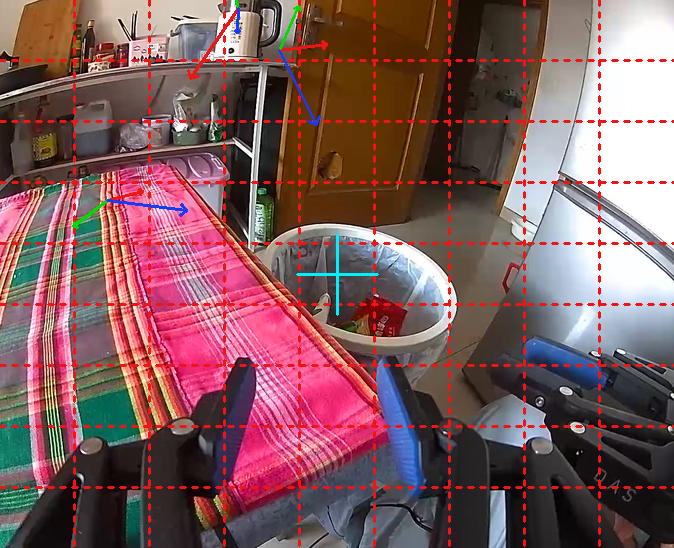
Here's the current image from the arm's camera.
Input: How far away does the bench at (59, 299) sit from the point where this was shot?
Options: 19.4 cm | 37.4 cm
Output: 19.4 cm
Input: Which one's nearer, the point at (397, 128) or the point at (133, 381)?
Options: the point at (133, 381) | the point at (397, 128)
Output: the point at (133, 381)
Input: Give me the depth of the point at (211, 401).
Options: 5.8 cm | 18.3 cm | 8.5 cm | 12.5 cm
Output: 8.5 cm
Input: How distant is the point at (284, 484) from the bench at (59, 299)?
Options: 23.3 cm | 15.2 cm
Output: 23.3 cm
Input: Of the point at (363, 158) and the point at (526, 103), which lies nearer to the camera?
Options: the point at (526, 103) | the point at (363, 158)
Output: the point at (363, 158)
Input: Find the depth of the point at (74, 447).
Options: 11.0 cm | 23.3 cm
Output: 11.0 cm
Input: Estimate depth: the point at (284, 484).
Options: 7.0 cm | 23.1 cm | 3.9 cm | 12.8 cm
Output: 12.8 cm
